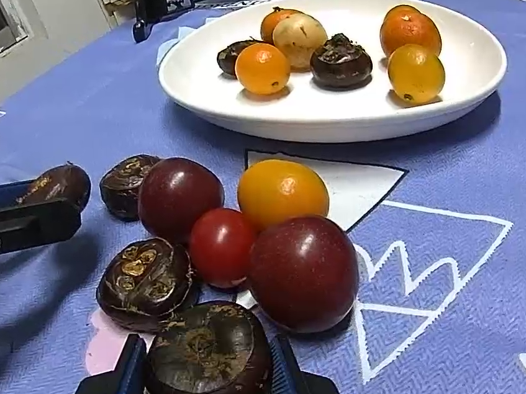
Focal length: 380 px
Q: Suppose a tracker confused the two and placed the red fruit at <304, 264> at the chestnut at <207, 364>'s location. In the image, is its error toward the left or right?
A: left
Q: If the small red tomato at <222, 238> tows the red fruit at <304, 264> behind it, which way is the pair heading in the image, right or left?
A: left
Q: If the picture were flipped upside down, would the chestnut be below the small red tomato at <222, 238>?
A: no
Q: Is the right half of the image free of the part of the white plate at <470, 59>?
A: no
